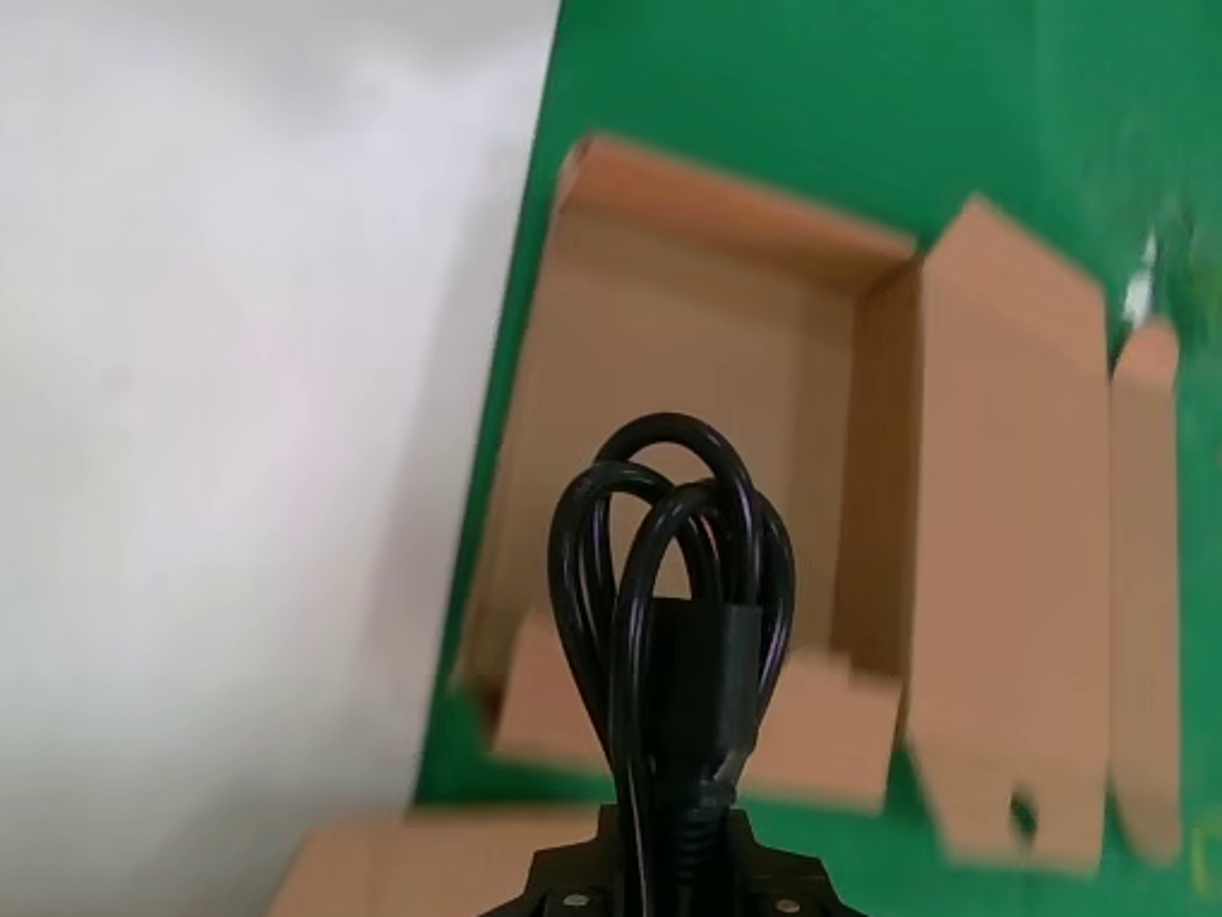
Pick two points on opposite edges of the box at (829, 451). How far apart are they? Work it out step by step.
Real size ≈ 27.0 cm
Endpoints: (773, 790), (868, 225)
Size in the image = sqrt((868 - 773)^2 + (790 - 225)^2) = 573 px
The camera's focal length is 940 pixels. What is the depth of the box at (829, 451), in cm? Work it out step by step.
Depth = focal length * real size / size in the image = 940 * 27.0 / 573 = 44.3 cm
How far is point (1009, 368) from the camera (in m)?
0.492
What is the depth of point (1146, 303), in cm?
58.1
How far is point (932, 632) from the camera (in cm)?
42.2
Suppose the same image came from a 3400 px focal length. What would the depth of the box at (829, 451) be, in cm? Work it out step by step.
Depth = focal length * real size / size in the image = 3400 * 27.0 / 573 = 160.2 cm
